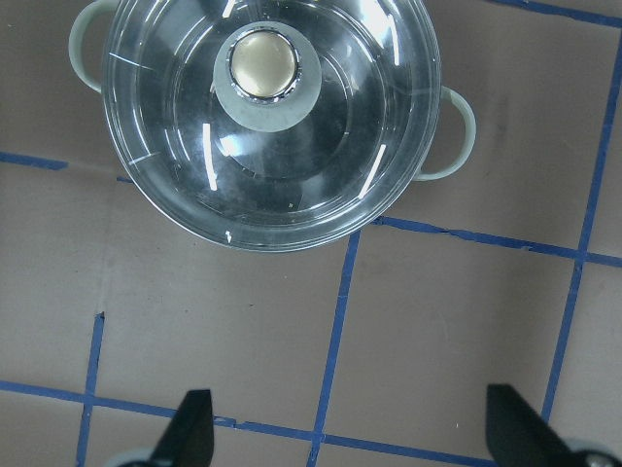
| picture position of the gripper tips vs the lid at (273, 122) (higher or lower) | lower |
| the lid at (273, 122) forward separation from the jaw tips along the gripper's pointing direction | 0.137 m |
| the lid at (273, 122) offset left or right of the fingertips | 0.037 m to the left |
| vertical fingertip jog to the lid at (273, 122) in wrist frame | 0.113 m up |
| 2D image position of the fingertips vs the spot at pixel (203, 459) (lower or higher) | higher |
